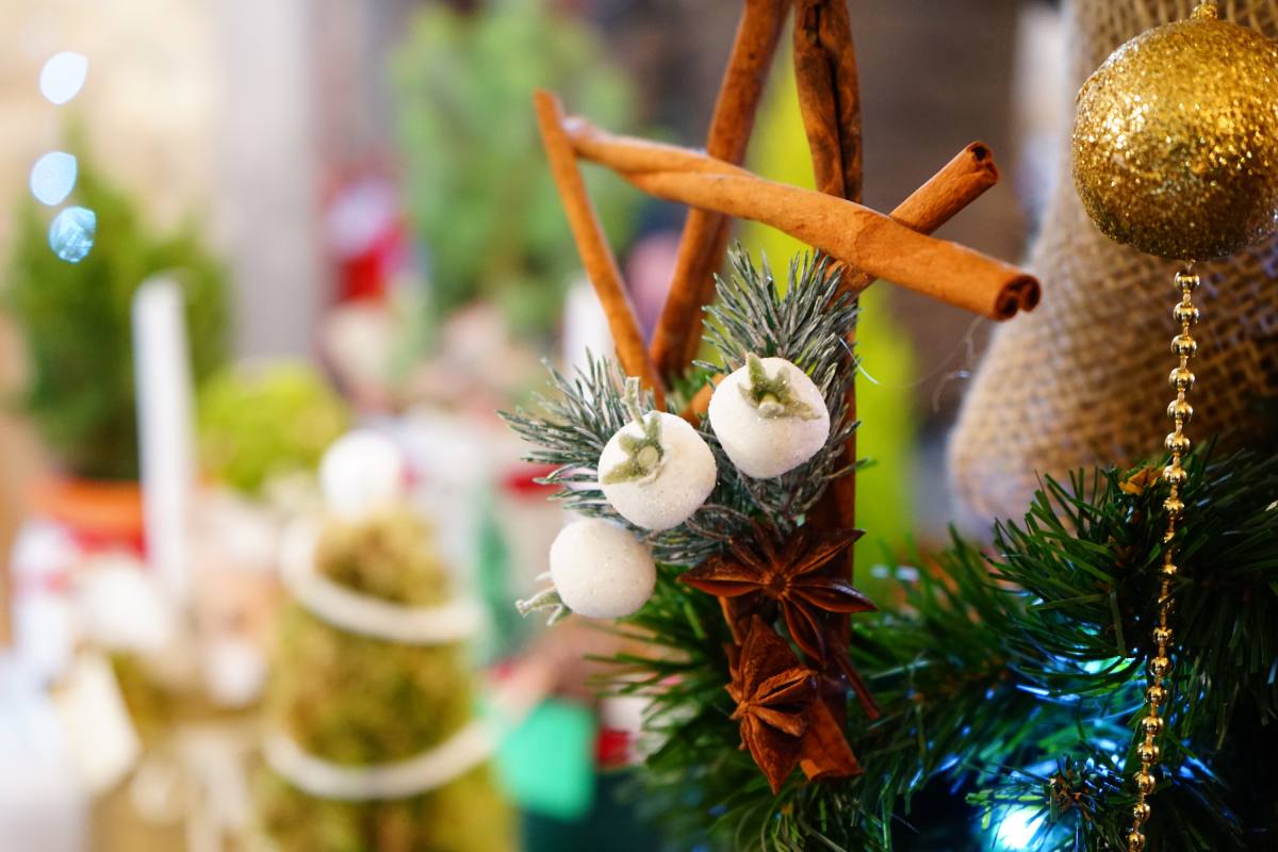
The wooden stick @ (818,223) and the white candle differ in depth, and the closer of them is the wooden stick.
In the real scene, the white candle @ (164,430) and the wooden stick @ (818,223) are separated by 430 millimeters, point to point.
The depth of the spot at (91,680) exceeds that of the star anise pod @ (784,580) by 381 millimeters.
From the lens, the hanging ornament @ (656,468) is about 271 millimeters away.
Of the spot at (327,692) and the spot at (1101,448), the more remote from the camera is the spot at (327,692).
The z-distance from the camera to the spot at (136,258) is 894 millimeters.
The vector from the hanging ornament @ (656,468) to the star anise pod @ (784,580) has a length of 35 millimeters.
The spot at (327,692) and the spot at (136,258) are 409 millimeters apart.
